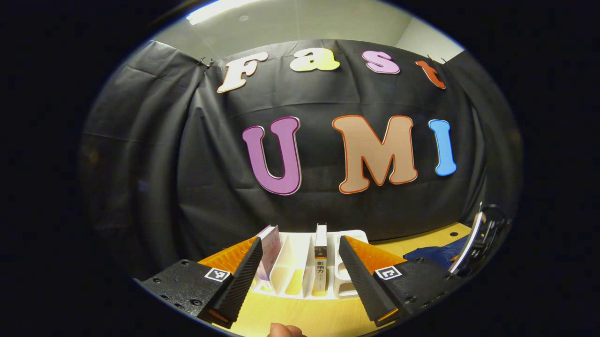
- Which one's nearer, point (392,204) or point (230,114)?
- point (392,204)
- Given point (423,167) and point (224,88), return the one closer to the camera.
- point (423,167)
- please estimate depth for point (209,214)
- roughly 68.5 cm
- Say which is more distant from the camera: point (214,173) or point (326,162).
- point (214,173)
